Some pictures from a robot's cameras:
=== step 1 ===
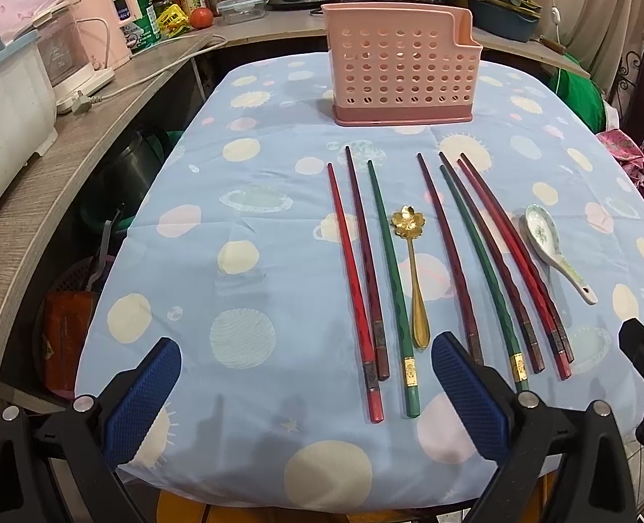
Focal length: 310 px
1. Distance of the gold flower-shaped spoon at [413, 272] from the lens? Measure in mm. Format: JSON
{"value_mm": 228}
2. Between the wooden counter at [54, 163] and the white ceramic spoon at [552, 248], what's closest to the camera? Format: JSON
{"value": "white ceramic spoon"}
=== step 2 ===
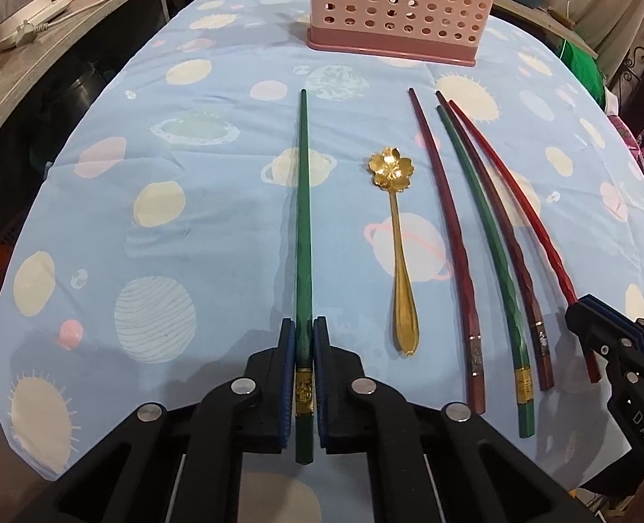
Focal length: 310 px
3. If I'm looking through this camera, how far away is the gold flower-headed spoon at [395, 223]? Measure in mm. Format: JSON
{"value_mm": 167}
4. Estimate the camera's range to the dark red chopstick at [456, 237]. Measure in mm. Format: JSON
{"value_mm": 162}
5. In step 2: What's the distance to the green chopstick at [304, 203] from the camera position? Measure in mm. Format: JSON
{"value_mm": 166}
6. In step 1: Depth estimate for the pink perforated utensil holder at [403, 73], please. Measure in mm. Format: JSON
{"value_mm": 287}
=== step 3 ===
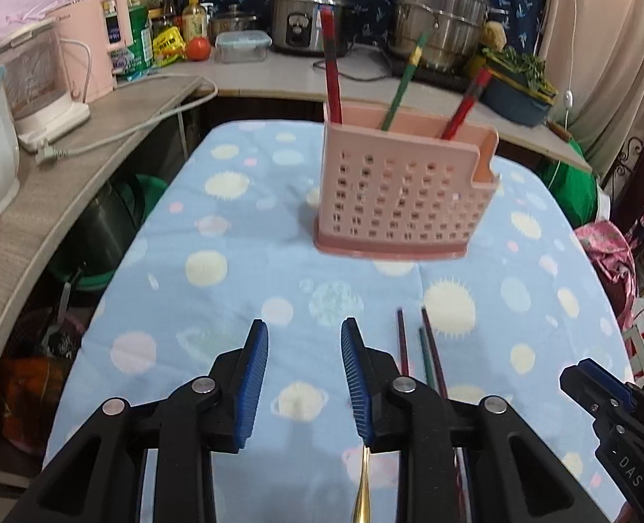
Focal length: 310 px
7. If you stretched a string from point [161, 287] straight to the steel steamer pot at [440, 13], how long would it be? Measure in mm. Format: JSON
{"value_mm": 834}
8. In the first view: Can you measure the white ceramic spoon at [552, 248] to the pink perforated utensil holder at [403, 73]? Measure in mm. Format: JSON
{"value_mm": 239}
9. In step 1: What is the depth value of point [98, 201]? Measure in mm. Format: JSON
{"value_mm": 506}
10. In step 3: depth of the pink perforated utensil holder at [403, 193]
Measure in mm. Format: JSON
{"value_mm": 273}
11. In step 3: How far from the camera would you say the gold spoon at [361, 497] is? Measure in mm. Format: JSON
{"value_mm": 181}
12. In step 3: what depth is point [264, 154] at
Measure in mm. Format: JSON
{"value_mm": 454}
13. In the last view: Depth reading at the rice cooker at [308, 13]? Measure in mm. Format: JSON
{"value_mm": 630}
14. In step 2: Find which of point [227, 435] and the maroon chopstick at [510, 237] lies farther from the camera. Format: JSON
{"value": "maroon chopstick at [510, 237]"}
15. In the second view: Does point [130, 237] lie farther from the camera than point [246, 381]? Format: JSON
{"value": true}
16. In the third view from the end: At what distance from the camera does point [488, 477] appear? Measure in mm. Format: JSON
{"value_mm": 137}
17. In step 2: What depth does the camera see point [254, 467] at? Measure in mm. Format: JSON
{"value_mm": 112}
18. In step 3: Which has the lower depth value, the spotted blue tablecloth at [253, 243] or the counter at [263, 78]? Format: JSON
{"value": "spotted blue tablecloth"}
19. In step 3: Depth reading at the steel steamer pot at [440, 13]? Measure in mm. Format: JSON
{"value_mm": 536}
